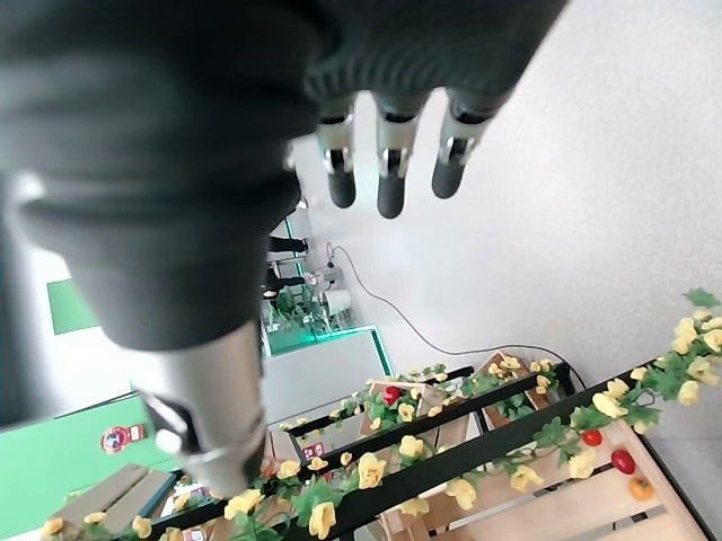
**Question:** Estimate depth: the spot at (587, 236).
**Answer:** 94.8 cm

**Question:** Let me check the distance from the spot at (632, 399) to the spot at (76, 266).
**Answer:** 68.4 cm

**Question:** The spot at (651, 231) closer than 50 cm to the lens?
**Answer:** no

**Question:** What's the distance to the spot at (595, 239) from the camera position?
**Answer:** 92.8 cm

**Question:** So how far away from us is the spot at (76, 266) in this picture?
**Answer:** 5.7 cm

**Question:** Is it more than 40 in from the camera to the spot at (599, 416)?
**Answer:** no

